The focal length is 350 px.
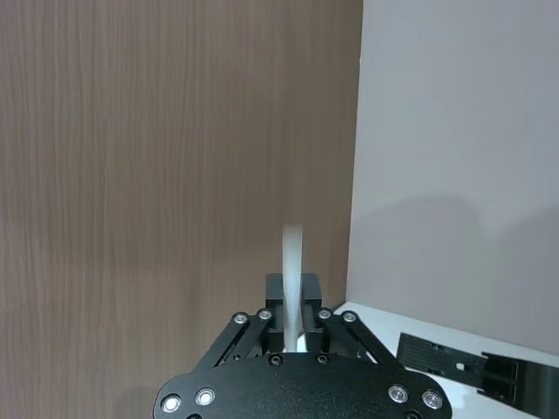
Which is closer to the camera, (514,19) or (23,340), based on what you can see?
(23,340)

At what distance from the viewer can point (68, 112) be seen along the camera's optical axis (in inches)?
9.57

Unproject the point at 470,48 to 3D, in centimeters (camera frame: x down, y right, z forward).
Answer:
(-26.6, 30.6, 54.8)

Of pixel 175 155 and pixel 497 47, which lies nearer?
pixel 175 155

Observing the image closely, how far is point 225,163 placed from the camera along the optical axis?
38.0 cm

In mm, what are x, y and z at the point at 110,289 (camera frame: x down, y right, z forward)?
(63, -142, 287)

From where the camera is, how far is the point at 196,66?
0.334 m

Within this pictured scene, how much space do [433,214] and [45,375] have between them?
0.580 meters

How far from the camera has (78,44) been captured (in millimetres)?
244

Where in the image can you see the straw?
(292,270)

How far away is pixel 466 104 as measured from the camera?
1.832 ft

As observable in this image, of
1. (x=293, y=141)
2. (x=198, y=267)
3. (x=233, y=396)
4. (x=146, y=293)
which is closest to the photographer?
(x=233, y=396)

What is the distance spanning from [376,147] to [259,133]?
30.7cm

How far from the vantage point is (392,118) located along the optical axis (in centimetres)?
62.9

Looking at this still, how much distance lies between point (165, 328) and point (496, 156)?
0.541 meters

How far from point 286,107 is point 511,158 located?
14.24 inches

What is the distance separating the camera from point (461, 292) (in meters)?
0.592

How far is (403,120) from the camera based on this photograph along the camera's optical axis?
0.617 metres
